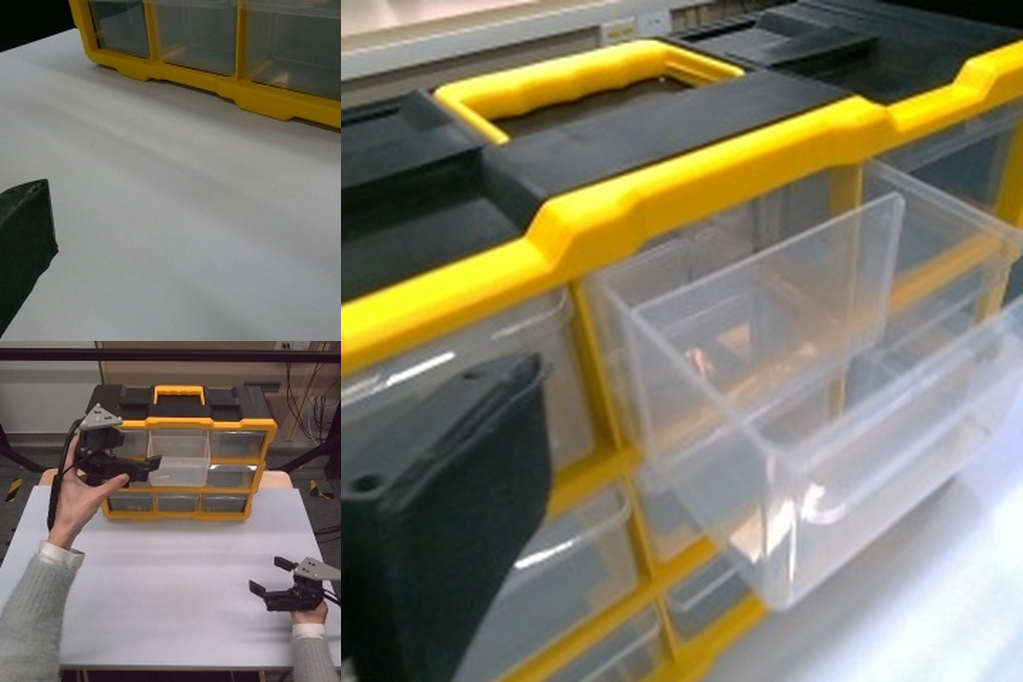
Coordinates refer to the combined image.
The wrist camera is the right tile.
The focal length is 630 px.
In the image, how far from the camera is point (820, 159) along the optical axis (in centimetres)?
21.7

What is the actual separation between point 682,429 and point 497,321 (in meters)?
0.060

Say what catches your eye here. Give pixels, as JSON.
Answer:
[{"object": "drawer", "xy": [822, 416]}]

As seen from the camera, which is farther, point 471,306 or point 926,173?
point 926,173

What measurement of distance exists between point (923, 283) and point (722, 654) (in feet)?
0.891

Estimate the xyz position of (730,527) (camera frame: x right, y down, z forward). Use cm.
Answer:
(1.5, 5.4, 18.0)

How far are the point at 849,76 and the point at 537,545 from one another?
0.232 m

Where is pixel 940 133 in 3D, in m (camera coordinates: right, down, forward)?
(0.106, -0.085, 0.244)

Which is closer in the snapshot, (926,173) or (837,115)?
(837,115)

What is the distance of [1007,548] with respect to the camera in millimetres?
409

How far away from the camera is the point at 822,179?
0.242 meters

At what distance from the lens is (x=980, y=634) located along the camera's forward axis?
370mm

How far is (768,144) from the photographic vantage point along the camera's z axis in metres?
0.203

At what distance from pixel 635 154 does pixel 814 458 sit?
0.381 ft

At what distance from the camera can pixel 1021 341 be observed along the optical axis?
15.9cm

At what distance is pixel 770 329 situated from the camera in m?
0.216

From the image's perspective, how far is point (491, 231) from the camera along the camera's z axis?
0.188 metres

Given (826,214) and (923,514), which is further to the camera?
(923,514)
